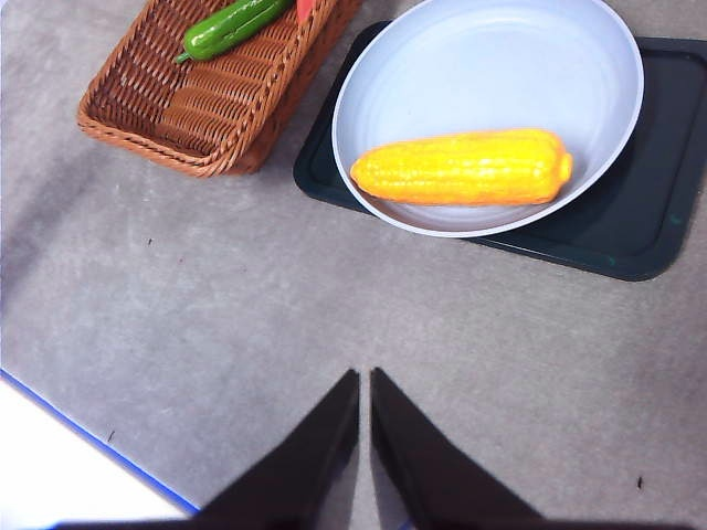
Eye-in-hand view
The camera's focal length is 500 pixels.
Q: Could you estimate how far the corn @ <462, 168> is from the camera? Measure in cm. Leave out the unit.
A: 30
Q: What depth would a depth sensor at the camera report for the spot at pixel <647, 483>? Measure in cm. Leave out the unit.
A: 25
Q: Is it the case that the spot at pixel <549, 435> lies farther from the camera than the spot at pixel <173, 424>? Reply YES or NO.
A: NO
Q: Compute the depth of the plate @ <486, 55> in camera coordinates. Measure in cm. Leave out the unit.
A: 37
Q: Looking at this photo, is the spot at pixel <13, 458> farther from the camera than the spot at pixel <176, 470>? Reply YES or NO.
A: YES
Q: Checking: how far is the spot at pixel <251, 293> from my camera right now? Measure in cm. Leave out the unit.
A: 38
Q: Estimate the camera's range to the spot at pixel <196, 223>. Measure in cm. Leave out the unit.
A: 42
